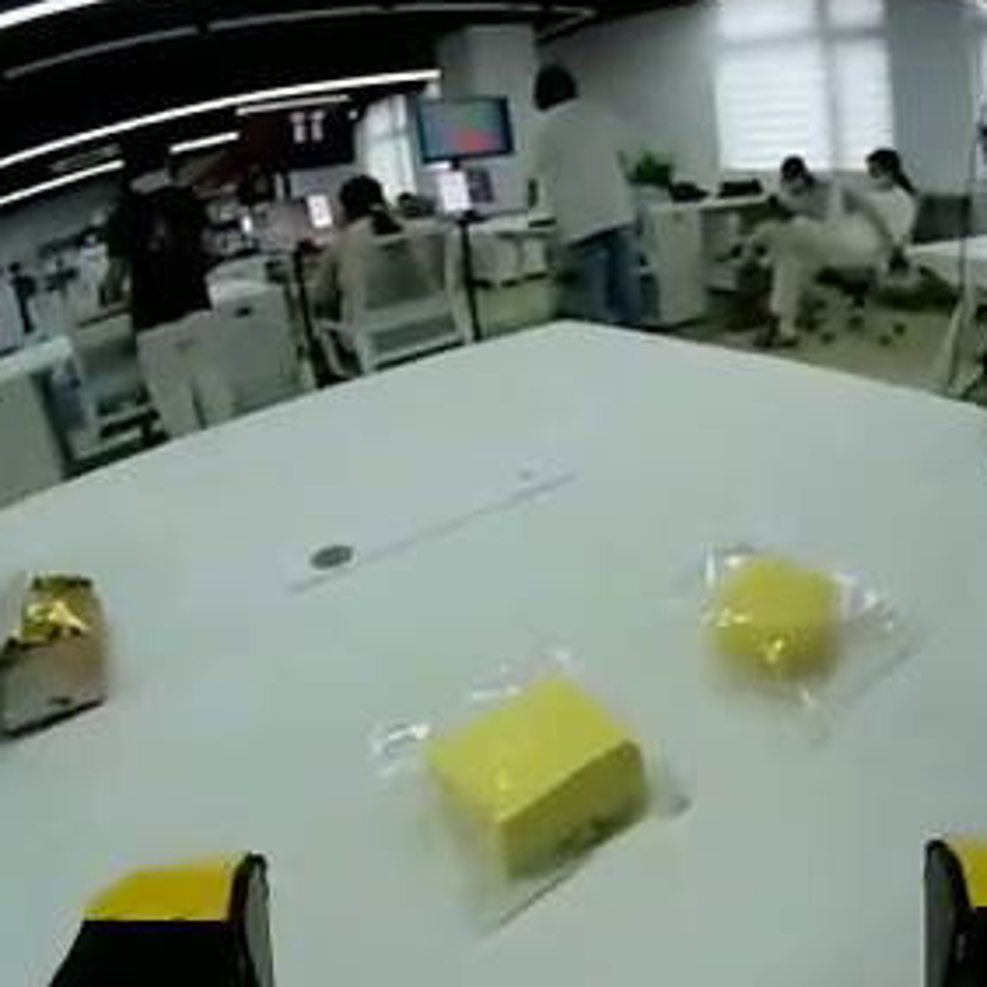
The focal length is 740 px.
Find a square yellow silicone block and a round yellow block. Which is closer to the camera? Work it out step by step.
Square yellow silicone block: pixel (540, 775), depth ≈ 33.2 cm
Round yellow block: pixel (775, 610), depth ≈ 43.7 cm
Depths: 33.2 < 43.7
Closer: square yellow silicone block
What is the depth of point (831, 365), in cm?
354.6
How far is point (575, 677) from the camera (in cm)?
45.9
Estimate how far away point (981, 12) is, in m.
3.50
